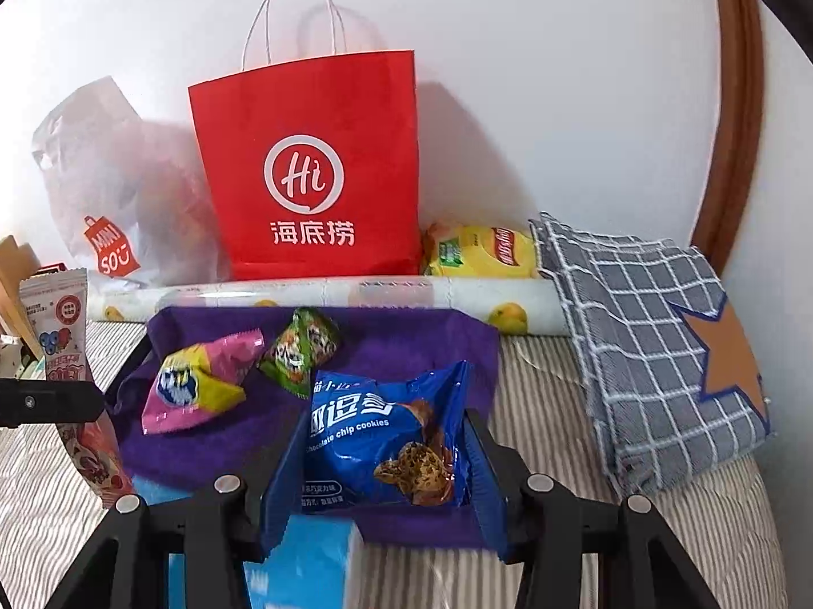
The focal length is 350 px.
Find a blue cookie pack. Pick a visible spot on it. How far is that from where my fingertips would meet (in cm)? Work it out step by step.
Where the fingertips would meet: at (385, 422), depth ≈ 12.9 cm
Blue cookie pack: at (383, 444), depth ≈ 10.0 cm
Ahead = object depth - fingertip depth = 10.0 - 12.9 = -2.9 cm
Right of the fingertips ≈ -0.1 cm
Down from the fingertips ≈ -0.1 cm
Distance = √(ahead² + right² + down²) = √((-2.9)² + (-0.1)² + (-0.1)²) = 2.9 cm
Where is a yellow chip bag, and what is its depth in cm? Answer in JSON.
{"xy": [456, 250], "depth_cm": 39.2}
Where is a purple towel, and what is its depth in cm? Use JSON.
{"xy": [386, 343], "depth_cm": 33.7}
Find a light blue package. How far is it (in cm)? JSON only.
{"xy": [303, 593], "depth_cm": 12.8}
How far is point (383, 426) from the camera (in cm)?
10.3
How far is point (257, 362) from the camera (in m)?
0.322
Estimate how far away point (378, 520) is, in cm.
18.0
